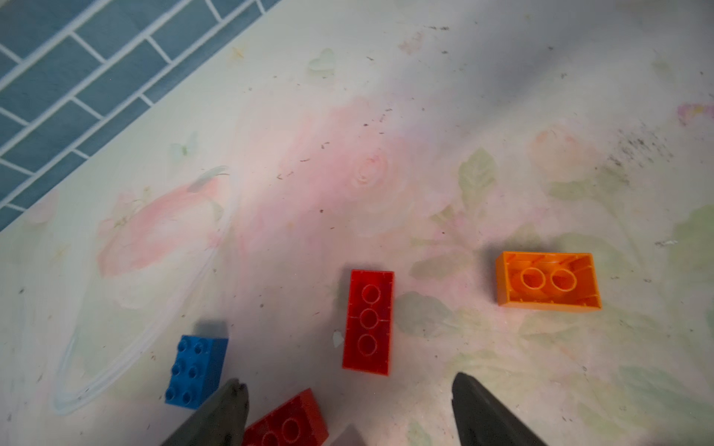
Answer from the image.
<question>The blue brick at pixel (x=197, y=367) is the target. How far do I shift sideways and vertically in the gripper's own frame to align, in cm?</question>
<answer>left by 11.5 cm, down by 7.9 cm</answer>
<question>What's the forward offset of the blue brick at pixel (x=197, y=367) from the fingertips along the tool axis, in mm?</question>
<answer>66 mm</answer>
